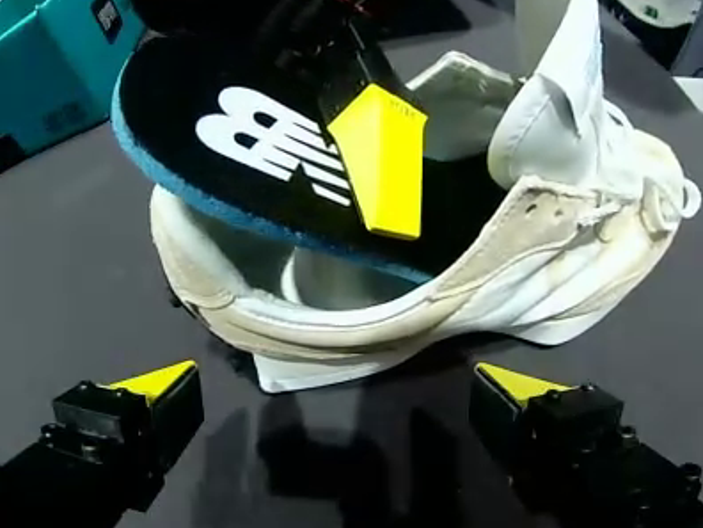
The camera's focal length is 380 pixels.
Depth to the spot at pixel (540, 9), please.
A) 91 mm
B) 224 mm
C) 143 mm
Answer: A)
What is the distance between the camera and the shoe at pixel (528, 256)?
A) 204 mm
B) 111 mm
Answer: B)
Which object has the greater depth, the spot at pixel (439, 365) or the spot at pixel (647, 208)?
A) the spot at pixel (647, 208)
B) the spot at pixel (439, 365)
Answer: B)
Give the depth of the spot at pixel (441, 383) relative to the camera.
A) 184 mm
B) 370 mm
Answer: A)
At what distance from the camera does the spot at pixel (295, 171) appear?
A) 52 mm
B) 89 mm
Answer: B)
